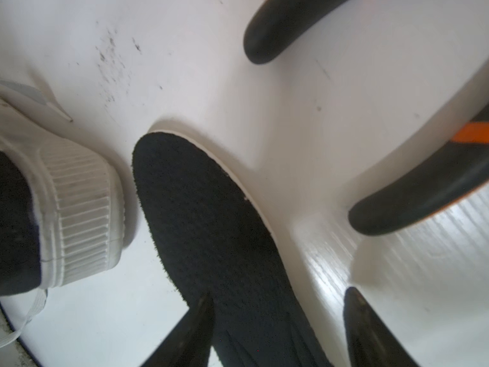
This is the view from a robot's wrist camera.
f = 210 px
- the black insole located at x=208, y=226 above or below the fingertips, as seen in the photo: above
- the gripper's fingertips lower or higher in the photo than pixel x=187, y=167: lower
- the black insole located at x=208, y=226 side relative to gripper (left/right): left
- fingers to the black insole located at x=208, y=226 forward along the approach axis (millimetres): 32
